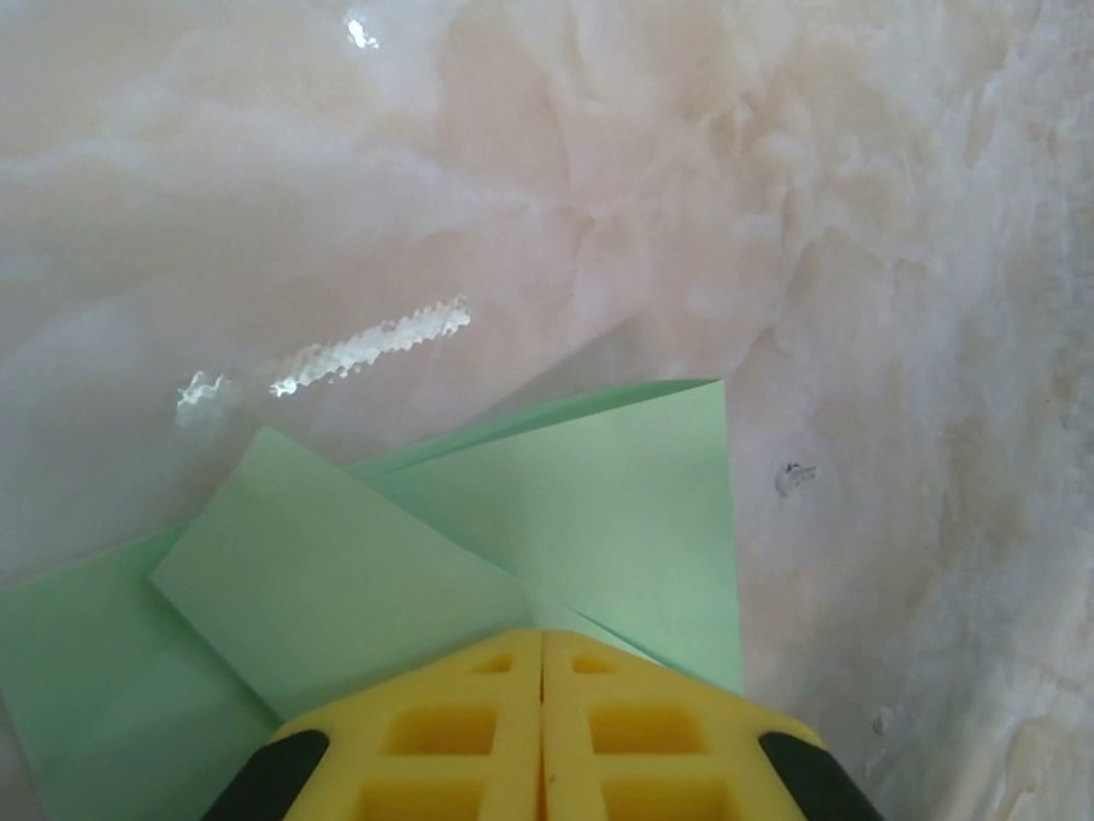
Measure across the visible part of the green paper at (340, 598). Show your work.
True span ~ 2.5 cm
Edge pixels: (265, 698), (406, 513)
Apparent span = sqrt((406 - 265)**2 + (698 - 513)**2) = 233 px
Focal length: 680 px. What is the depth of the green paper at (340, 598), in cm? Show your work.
Distance = focal length * true span / apparent span = 680 * 2.5 / 233 = 7.3 cm
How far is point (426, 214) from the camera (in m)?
0.086
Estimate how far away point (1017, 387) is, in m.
0.212
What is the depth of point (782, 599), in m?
0.134
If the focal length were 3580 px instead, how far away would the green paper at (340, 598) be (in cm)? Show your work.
Distance = focal length * true span / apparent span = 3580 * 2.5 / 233 = 38.4 cm
